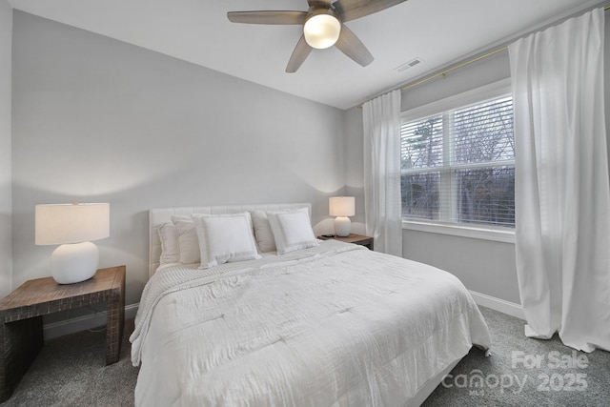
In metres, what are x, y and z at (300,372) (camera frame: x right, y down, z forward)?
(-0.02, 0.60, 0.79)

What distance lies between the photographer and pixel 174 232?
6.99ft

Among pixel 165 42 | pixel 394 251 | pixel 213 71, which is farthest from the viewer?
pixel 394 251

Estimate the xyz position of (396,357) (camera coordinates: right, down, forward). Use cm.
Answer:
(43, 73, 106)

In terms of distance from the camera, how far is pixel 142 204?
87.7 inches

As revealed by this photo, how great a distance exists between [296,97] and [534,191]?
9.54 feet

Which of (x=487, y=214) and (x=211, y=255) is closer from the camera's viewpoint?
(x=211, y=255)

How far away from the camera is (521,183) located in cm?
203

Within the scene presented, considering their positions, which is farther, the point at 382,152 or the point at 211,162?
the point at 382,152

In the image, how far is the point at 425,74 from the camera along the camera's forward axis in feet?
8.97

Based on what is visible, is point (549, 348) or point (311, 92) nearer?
point (549, 348)

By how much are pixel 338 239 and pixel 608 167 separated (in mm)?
2509

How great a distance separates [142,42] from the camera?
2160mm

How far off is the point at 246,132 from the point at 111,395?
2579 mm

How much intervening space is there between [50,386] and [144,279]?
93cm

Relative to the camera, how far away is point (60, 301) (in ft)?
4.74

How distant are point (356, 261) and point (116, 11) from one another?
2.84 metres

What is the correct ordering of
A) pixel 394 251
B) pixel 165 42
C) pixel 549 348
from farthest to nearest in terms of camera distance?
pixel 394 251 → pixel 165 42 → pixel 549 348

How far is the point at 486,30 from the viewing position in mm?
2029

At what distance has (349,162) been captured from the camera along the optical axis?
3.84 m

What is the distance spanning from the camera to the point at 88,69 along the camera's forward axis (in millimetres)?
2004

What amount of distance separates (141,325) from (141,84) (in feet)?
7.20

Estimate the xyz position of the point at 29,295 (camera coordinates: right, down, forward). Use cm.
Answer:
(-183, 61, 149)
